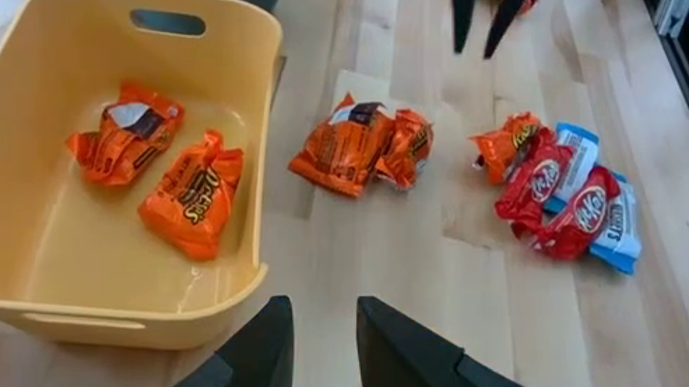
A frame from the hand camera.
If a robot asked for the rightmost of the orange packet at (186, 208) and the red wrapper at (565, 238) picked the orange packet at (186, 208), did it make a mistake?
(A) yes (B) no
A
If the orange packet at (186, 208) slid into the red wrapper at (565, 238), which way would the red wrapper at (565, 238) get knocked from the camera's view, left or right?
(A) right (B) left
A
